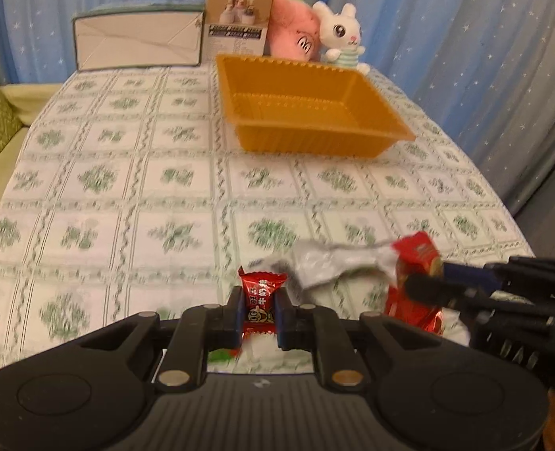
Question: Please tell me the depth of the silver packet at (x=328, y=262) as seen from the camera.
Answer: 272 millimetres

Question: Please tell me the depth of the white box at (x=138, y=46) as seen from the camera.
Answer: 466 millimetres

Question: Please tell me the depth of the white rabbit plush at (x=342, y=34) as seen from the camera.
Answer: 537 millimetres

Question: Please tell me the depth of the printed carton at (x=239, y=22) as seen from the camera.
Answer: 500 millimetres

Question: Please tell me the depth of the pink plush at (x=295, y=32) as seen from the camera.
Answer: 549 millimetres

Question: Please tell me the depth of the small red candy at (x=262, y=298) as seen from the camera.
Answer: 147 millimetres

